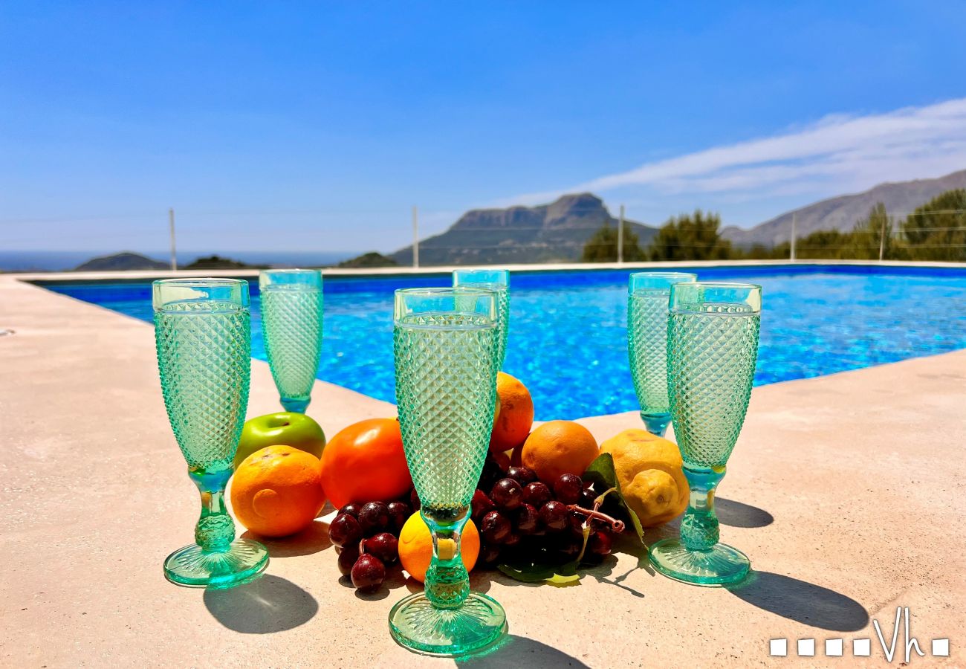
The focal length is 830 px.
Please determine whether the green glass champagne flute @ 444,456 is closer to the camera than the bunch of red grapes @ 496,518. yes
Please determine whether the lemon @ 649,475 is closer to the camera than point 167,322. no
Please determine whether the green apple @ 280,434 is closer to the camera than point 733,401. no
